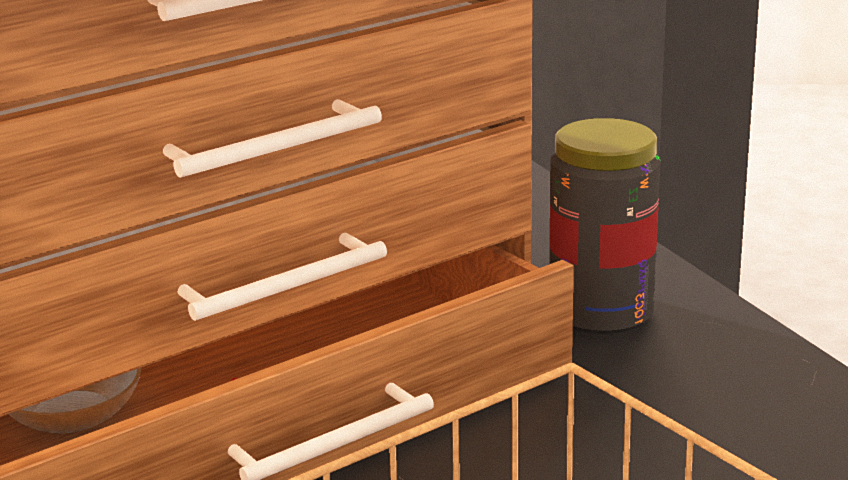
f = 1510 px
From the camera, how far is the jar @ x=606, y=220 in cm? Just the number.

113.2

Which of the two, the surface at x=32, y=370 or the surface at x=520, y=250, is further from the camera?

surface at x=520, y=250

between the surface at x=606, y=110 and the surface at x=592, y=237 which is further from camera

surface at x=606, y=110

